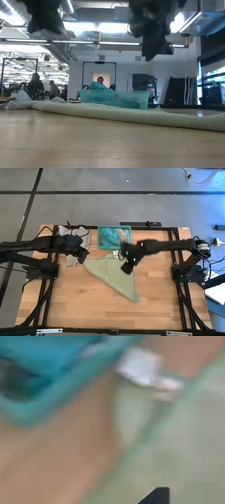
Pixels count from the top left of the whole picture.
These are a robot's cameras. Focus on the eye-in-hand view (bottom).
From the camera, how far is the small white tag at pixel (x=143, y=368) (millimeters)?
Approximately 388mm.
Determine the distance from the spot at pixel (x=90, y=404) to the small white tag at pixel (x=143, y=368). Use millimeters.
Looks like 72mm.
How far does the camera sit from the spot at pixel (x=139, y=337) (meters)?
0.400m or so.
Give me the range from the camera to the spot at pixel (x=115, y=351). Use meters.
I'd say 0.371m.
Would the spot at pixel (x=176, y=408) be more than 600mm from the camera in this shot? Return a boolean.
false
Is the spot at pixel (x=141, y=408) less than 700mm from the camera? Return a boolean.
true
